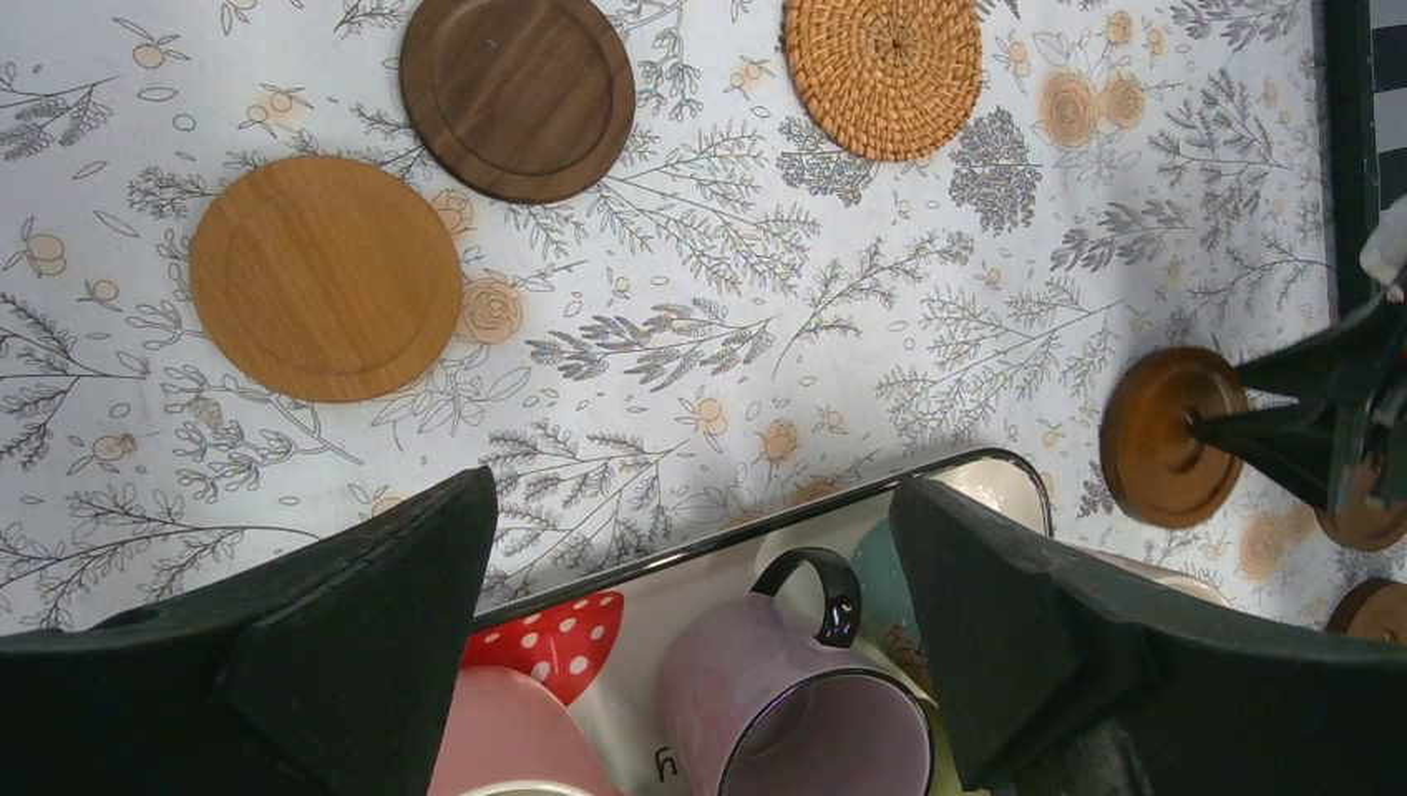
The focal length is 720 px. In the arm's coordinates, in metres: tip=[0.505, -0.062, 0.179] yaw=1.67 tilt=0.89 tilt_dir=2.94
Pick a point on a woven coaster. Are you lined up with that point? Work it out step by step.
Woven coaster: pixel (881, 53)
Where the gripper would land if lowered vertically: (568, 435)
Offset right in the picture ≈ 0.144 m
Offset up in the picture ≈ 0.176 m
Picture right, in the arm's axes = (cos(yaw), sin(yaw)) = (cos(1.67), sin(1.67)) = (-0.099, 0.995)
Picture up, in the arm's axes = (-sin(yaw), cos(yaw)) = (-0.995, -0.099)
Move = offset right · picture right + offset up · picture up = 0.144 · (-0.099, 0.995) + 0.176 · (-0.995, -0.099) = (-0.189, 0.126) m
Goal = tip + move = (0.505, -0.062) + (-0.189, 0.126) = (0.316, 0.064) m
Distance to move = √((-0.189)² + 0.126²) = 0.227 m
Lined up (within 0.02 m)? 0.227 ≥ 0.02, so no
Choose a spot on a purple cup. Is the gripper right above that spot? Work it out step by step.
Purple cup: pixel (793, 720)
Where the gripper would land if lowered vertically: (568, 435)
Offset right in the picture ≈ 0.102 m
Offset up in the picture ≈ -0.136 m
Picture right, in the arm's axes = (cos(yaw), sin(yaw)) = (cos(1.67), sin(1.67)) = (-0.099, 0.995)
Picture up, in the arm's axes = (-sin(yaw), cos(yaw)) = (-0.995, -0.099)
Move = offset right · picture right + offset up · picture up = 0.102 · (-0.099, 0.995) + (-0.136) · (-0.995, -0.099) = (0.125, 0.115) m
Goal = tip + move = (0.505, -0.062) + (0.125, 0.115) = (0.630, 0.053) m
Distance to move = √(0.125² + 0.115²) = 0.170 m
Lined up (within 0.02 m)? 0.170 ≥ 0.02, so no
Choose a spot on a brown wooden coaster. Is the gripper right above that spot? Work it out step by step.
Brown wooden coaster: pixel (324, 261)
Where the gripper would land if lowered vertically: (568, 435)
Offset right in the picture ≈ -0.090 m
Offset up in the picture ≈ 0.066 m
Picture right, in the arm's axes = (cos(yaw), sin(yaw)) = (cos(1.67), sin(1.67)) = (-0.099, 0.995)
Picture up, in the arm's axes = (-sin(yaw), cos(yaw)) = (-0.995, -0.099)
Move = offset right · picture right + offset up · picture up = -0.090 · (-0.099, 0.995) + 0.066 · (-0.995, -0.099) = (-0.057, -0.096) m
Goal = tip + move = (0.505, -0.062) + (-0.057, -0.096) = (0.448, -0.158) m
Distance to move = √((-0.057)² + (-0.096)²) = 0.112 m
Lined up (within 0.02 m)? 0.112 ≥ 0.02, so no
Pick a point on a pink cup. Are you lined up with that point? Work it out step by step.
Pink cup: pixel (515, 747)
Where the gripper would land if lowered vertically: (568, 435)
Offset right in the picture ≈ -0.030 m
Offset up in the picture ≈ -0.090 m
Picture right, in the arm's axes = (cos(yaw), sin(yaw)) = (cos(1.67), sin(1.67)) = (-0.099, 0.995)
Picture up, in the arm's axes = (-sin(yaw), cos(yaw)) = (-0.995, -0.099)
Move = offset right · picture right + offset up · picture up = -0.030 · (-0.099, 0.995) + (-0.090) · (-0.995, -0.099) = (0.093, -0.021) m
Goal = tip + move = (0.505, -0.062) + (0.093, -0.021) = (0.598, -0.083) m
Distance to move = √(0.093² + (-0.021)²) = 0.095 m
Lined up (within 0.02 m)? 0.095 ≥ 0.02, so no
